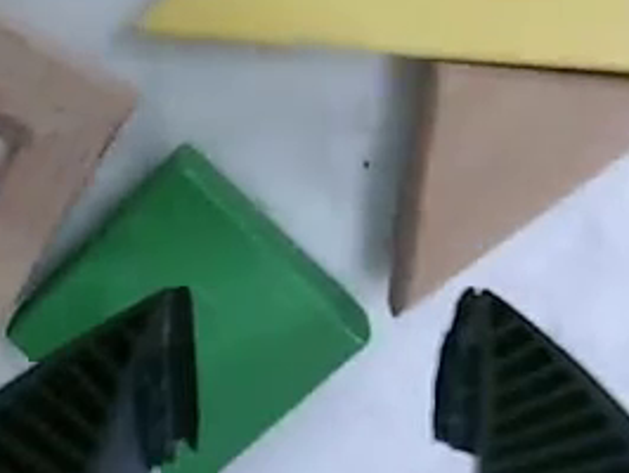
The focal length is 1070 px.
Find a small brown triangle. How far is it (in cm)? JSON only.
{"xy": [514, 138], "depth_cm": 13.9}
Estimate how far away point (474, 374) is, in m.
0.111
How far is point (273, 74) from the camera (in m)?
0.145
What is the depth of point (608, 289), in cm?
15.0
